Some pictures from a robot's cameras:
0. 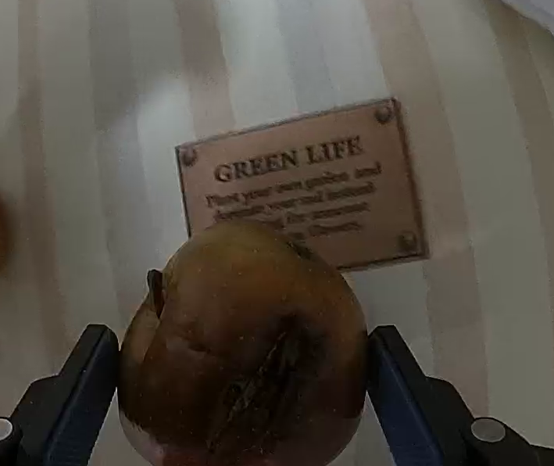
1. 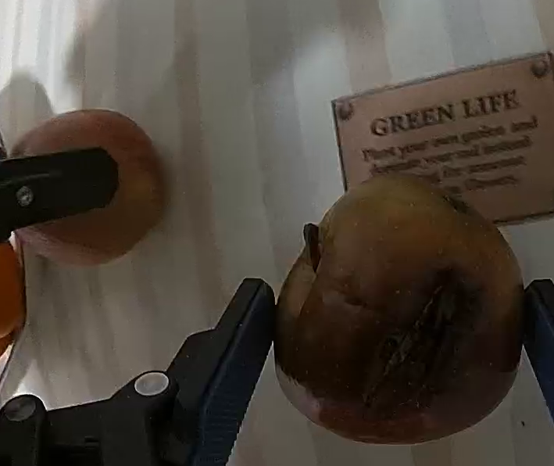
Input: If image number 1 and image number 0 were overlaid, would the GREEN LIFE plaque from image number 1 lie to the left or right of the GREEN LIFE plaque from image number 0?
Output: right
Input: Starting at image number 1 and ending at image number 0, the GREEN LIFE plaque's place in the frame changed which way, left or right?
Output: left
